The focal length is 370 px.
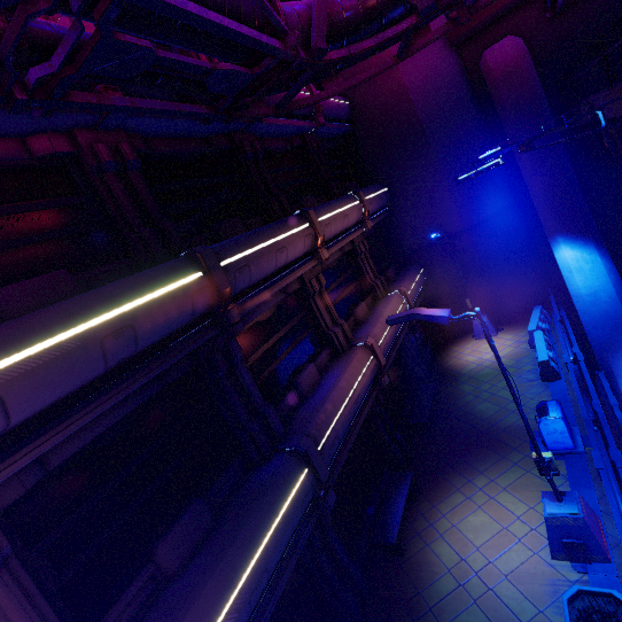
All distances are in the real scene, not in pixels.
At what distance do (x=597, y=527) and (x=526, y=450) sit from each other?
3.23 m

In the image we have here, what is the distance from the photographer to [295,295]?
1176 centimetres

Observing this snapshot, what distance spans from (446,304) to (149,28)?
18.6 m

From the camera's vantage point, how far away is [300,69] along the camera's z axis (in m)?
9.60

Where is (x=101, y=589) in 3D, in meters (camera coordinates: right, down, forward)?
(-3.12, 4.12, 5.46)

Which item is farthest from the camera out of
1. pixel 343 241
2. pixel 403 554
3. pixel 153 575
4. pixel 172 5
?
pixel 343 241

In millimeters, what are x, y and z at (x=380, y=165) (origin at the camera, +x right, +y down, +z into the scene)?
(3593, -7655, 19194)

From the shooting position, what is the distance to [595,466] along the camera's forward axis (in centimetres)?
1011

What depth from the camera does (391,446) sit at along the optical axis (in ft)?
42.8

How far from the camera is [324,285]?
40.5 feet

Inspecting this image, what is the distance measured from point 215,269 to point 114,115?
350 centimetres

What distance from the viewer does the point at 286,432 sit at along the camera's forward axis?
8.93 meters

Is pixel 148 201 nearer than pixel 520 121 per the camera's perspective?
Yes

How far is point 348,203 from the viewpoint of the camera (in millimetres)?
14321

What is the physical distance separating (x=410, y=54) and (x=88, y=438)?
1301cm

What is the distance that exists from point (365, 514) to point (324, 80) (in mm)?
13094

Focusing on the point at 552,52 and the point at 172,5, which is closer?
the point at 172,5

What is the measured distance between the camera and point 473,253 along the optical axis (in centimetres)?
1906

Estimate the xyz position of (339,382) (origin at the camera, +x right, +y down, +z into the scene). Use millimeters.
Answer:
(750, 1969, 10343)

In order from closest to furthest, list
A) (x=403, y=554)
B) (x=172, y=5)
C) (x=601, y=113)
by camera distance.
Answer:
(x=172, y=5), (x=601, y=113), (x=403, y=554)

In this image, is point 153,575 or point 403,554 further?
point 403,554

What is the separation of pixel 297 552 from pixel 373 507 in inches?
176

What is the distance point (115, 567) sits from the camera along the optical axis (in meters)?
5.68
